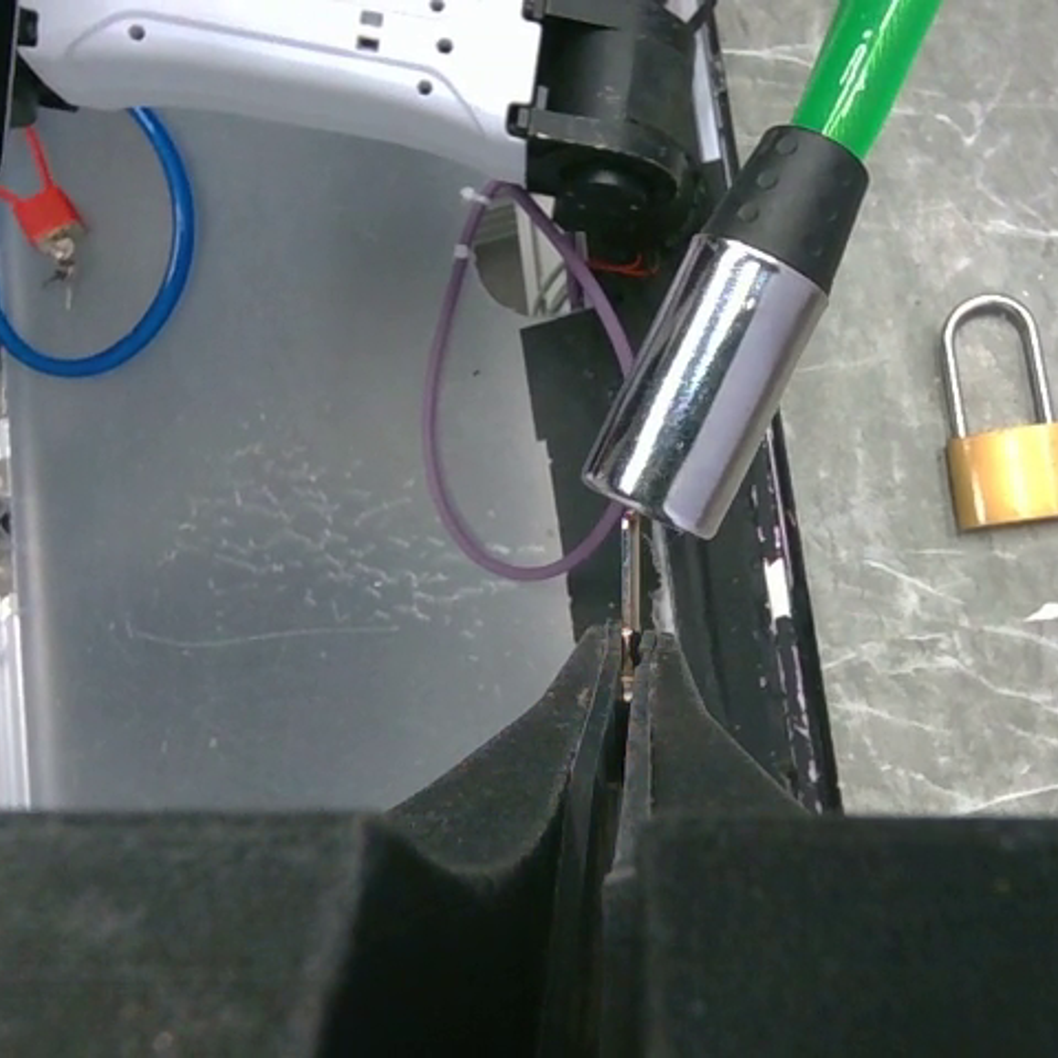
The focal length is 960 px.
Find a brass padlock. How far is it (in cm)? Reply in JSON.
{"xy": [1012, 463], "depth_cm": 45.1}
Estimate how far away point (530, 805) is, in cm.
7.8
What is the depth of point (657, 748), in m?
0.092
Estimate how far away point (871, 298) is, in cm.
49.5
